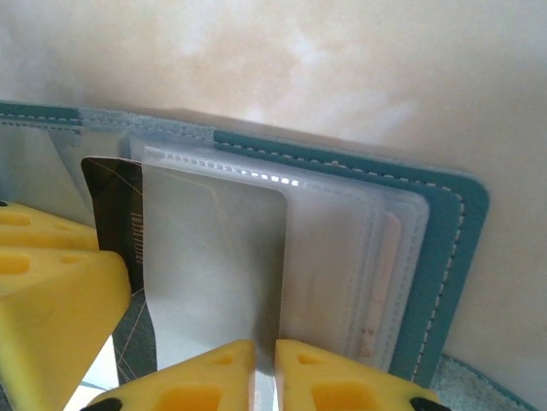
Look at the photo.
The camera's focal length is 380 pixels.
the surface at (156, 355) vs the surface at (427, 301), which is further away The surface at (156, 355), by depth.
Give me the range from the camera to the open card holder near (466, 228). It's about 7.2 cm away.
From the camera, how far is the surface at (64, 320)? Roughly 7.9 cm from the viewpoint.
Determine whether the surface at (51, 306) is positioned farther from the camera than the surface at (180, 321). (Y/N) N
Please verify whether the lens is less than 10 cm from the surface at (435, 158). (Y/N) Y
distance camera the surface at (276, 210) I'd say 8.0 cm.
